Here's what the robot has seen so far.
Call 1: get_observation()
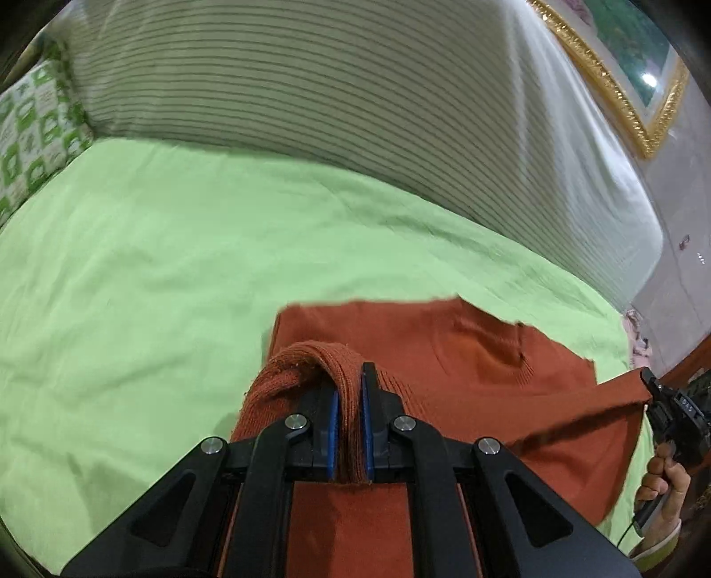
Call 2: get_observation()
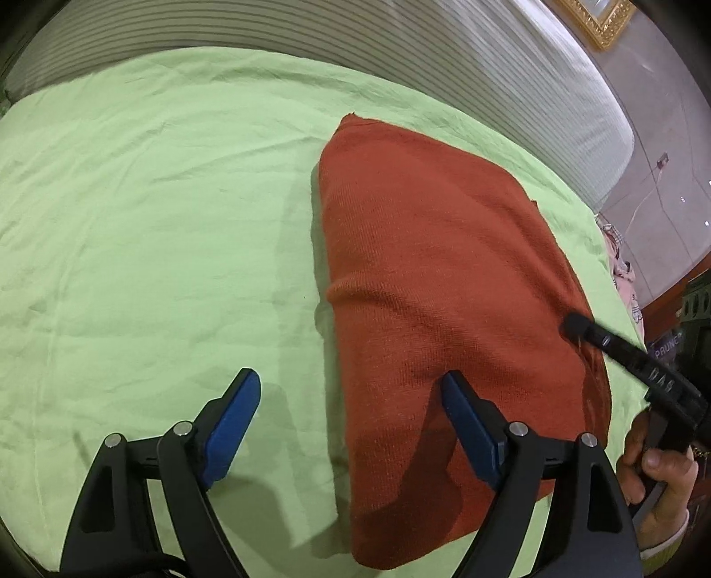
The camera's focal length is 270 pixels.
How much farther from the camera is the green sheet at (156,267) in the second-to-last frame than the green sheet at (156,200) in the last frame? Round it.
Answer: 5cm
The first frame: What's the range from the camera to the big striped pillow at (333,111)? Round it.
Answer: 23cm
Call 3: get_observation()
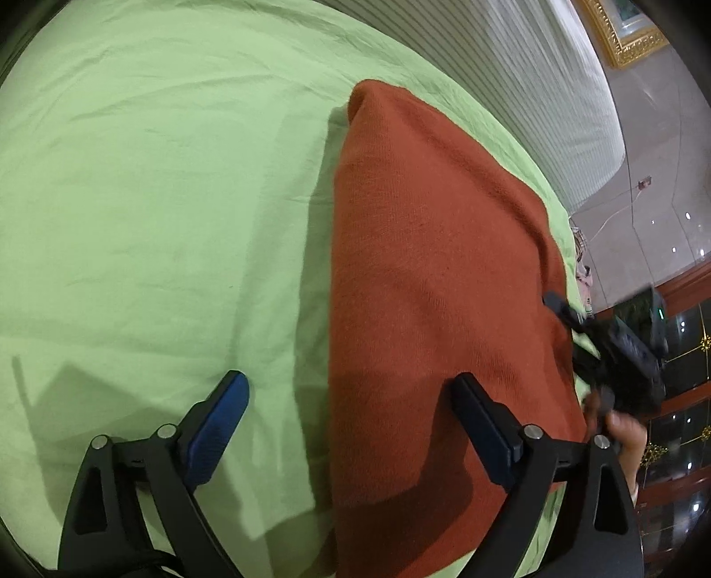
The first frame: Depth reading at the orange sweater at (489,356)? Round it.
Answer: 25cm
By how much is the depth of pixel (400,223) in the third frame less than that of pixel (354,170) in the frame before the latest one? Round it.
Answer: 4cm
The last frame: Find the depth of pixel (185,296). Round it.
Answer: 9cm
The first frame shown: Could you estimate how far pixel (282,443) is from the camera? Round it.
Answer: 7cm
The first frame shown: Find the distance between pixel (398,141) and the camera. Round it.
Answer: 27cm
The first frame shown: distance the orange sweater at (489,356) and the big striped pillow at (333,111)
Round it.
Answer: 30cm
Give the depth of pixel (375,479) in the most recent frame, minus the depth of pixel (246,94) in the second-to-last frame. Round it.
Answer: -10cm
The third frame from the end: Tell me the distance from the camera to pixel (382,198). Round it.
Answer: 29cm
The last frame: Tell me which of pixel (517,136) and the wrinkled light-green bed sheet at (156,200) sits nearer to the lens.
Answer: the wrinkled light-green bed sheet at (156,200)
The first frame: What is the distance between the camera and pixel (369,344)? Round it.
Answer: 21cm
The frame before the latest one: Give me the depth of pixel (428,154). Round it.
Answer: 17cm
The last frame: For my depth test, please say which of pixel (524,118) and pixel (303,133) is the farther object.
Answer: pixel (524,118)
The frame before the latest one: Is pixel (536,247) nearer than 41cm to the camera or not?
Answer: yes
